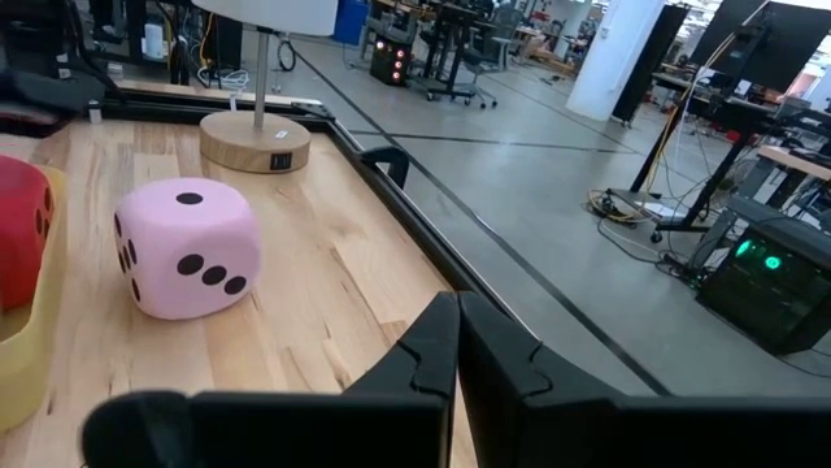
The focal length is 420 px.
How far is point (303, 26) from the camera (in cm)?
46.0
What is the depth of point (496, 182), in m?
3.16
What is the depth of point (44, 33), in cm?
49.5
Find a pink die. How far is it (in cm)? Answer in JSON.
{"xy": [186, 221], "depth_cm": 27.5}
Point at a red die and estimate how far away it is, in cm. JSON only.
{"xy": [27, 203], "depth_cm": 26.1}
